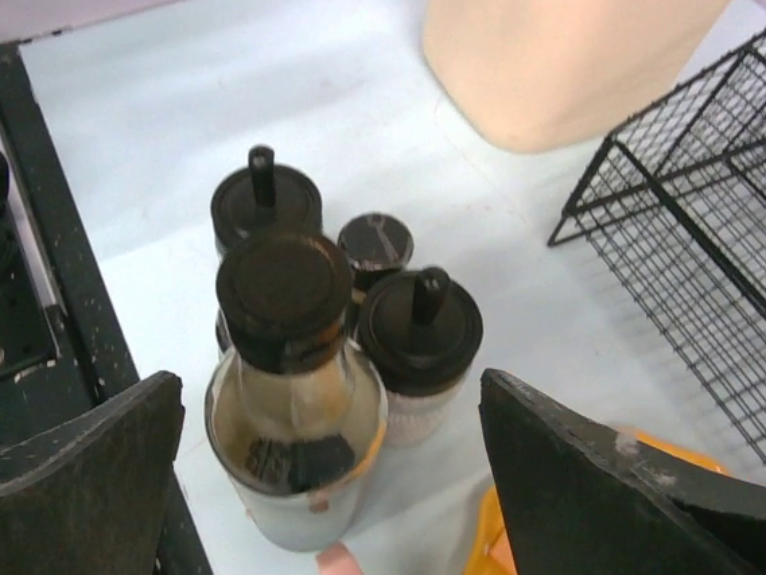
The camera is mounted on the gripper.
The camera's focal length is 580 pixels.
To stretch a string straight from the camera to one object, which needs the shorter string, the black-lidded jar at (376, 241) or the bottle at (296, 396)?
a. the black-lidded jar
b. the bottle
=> b
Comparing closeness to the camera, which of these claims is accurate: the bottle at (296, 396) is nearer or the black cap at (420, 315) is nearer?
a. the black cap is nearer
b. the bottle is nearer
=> b
